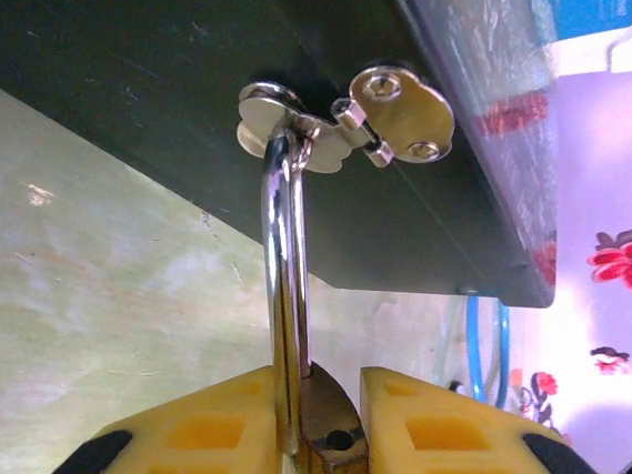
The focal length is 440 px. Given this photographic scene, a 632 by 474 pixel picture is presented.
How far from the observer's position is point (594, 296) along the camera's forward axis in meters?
0.606

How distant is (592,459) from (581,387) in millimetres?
86

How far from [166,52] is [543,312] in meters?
0.690

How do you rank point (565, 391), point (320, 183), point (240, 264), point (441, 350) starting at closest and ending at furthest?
point (320, 183) → point (240, 264) → point (441, 350) → point (565, 391)

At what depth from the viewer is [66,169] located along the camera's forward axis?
0.326ft

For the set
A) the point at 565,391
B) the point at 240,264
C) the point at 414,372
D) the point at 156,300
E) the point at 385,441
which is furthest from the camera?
the point at 565,391

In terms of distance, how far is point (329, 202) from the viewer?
0.329 feet

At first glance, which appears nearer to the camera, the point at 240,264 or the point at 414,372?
the point at 240,264

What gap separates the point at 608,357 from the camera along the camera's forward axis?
1.906 ft

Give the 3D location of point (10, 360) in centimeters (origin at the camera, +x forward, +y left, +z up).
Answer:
(9.0, 6.3, -2.5)

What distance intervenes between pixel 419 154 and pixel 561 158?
72.0cm

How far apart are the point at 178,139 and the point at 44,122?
3.3 centimetres

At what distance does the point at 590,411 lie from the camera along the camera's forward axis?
577mm

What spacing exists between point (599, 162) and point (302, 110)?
2.386 feet

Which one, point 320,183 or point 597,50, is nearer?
point 320,183

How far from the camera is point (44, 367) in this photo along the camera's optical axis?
9.6 centimetres

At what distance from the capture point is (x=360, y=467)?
0.066 m

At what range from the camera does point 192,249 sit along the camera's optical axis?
0.129 m

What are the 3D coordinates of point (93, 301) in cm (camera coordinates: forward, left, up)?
(10.5, 5.3, -1.5)

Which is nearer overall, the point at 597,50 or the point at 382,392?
the point at 382,392

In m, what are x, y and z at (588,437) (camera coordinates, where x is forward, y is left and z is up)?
(0.572, -0.357, -0.263)

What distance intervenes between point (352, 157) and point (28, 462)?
3.65 inches

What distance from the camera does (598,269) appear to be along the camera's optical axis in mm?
612
